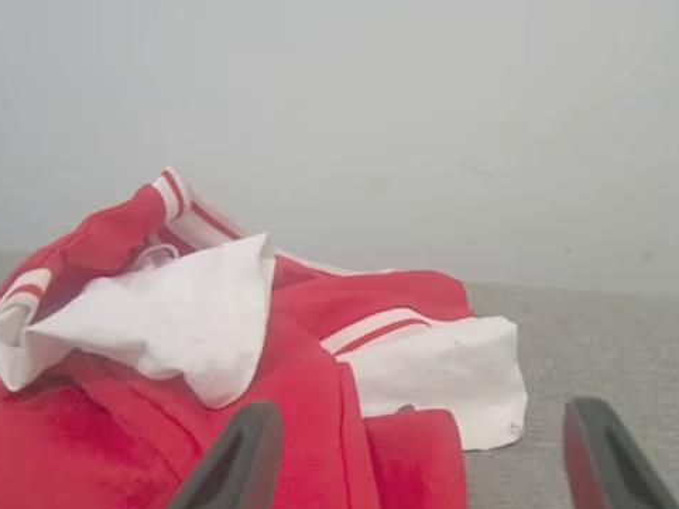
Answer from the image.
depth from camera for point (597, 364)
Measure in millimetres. 332
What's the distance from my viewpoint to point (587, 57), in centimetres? 51.8
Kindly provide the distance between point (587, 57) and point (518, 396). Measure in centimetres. 33.2
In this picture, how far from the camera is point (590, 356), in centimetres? 33.7
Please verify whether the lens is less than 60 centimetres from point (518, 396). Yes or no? Yes
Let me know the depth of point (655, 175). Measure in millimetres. 548
